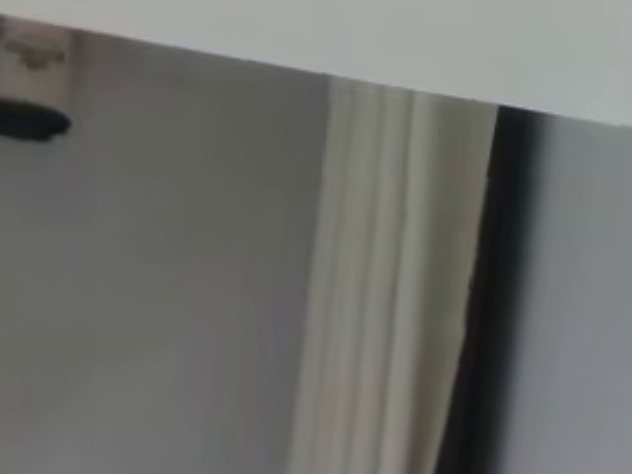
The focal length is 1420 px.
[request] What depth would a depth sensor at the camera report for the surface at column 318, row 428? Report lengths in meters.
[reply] 1.41 m
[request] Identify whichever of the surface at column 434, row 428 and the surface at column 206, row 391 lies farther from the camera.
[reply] The surface at column 206, row 391
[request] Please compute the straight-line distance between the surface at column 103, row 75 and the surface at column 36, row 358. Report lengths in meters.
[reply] 0.34 m
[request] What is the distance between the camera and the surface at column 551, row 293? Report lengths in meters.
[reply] 1.18 m
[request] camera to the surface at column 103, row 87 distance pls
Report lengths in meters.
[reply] 1.77 m
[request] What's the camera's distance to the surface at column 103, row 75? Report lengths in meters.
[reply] 1.77 m
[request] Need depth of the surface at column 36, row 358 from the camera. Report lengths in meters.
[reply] 1.74 m
